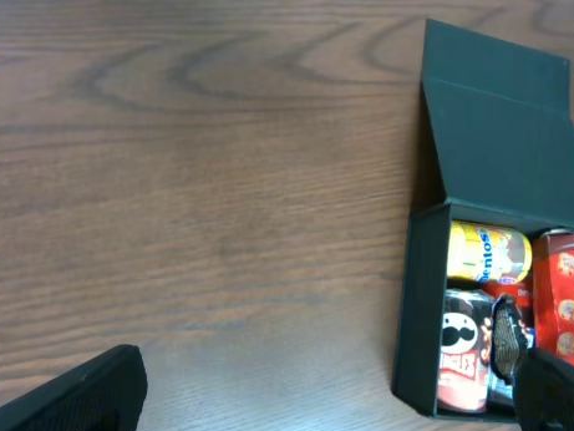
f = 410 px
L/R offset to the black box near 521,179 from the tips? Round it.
7 in right
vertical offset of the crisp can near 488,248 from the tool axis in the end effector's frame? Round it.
4 in down
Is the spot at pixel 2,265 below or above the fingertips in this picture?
Above
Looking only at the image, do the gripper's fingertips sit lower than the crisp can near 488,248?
Yes
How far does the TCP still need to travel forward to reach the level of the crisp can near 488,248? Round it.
10 in
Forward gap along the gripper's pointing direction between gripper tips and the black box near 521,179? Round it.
12 in
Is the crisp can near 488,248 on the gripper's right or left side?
Right
